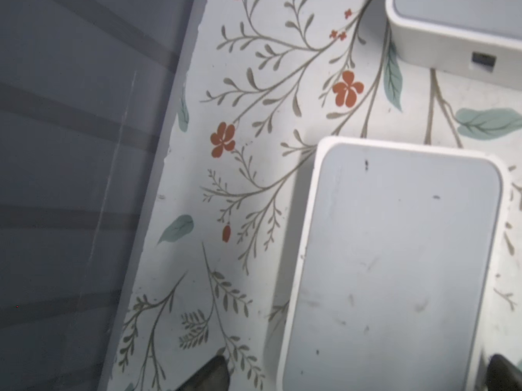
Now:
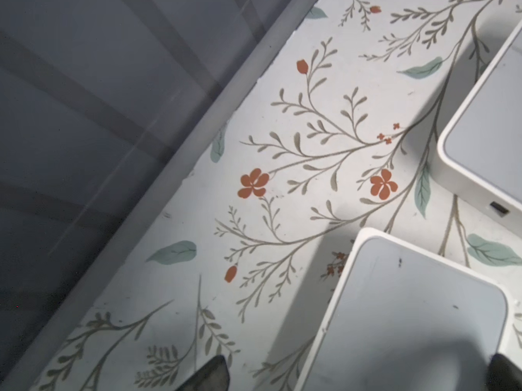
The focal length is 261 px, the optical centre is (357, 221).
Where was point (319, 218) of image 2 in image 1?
[290, 152]
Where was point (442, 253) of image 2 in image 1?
[427, 143]
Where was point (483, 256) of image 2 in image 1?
[478, 131]
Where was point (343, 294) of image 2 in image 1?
[316, 218]
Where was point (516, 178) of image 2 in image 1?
[494, 5]
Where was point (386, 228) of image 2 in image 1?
[360, 138]
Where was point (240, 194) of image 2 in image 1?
[214, 154]
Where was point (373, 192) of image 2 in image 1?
[339, 103]
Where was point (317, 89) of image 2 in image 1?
[256, 9]
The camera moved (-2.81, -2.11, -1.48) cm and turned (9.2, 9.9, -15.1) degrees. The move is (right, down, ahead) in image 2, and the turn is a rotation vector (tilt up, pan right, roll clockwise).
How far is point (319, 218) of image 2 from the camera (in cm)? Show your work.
Same point in image 1: (290, 152)
Lens distortion: small
With the camera's turn undone = (290, 152) rotated by (-9.2, -9.9, 15.1) degrees = (259, 171)
Shift in x = 259 - 319 = -60 px
Pixels from centre = 259 - 357 = -98 px
Depth = (focal length × move right - pixels from centre × move ahead) / shift = (261 × (-2.81) - (-98) × (-1.48)) / (-60) = (-733.41 - 145.04) / (-60) = -878.45 / (-60) = 14.6 cm
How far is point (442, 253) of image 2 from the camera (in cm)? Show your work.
Same point in image 1: (427, 143)
Lens distortion: small, but non-square pixels can throw off triangulation
Depth ≈ 13.2 cm
